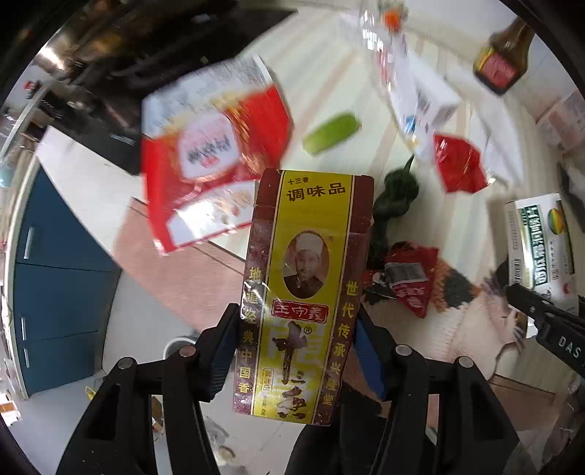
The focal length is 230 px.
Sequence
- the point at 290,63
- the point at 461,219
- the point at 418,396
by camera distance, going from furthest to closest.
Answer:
1. the point at 290,63
2. the point at 461,219
3. the point at 418,396

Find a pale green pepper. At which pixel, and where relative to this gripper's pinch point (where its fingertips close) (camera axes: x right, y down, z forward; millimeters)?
(333, 133), offset (37, -144, 62)

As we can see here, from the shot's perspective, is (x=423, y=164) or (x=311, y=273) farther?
(x=423, y=164)

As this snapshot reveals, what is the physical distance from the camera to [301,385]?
0.319ft

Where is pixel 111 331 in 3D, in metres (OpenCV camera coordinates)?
(-1.140, 0.524, 0.967)

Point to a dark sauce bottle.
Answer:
[503,60]

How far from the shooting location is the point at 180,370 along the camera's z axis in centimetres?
6.1

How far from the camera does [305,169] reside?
189 millimetres

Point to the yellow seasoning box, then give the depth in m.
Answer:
(307,278), 0.101 m

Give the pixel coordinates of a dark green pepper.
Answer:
(395,197)

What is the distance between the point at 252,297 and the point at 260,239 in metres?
0.027

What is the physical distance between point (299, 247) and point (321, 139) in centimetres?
13.8

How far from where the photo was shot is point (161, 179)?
0.184 metres

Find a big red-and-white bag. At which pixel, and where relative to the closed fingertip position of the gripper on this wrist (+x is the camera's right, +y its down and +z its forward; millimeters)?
[216, 157], offset (-69, -115, 47)

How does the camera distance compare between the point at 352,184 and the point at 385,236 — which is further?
the point at 385,236

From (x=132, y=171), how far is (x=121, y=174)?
1.00 inches

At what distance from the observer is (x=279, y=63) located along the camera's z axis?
20.9 centimetres

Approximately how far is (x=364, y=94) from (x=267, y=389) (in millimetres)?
279

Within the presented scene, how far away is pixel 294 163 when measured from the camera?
18.9 cm

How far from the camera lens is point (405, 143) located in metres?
0.189

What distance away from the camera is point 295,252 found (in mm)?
102

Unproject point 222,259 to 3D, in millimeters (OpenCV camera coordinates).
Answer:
(-63, 11, 188)
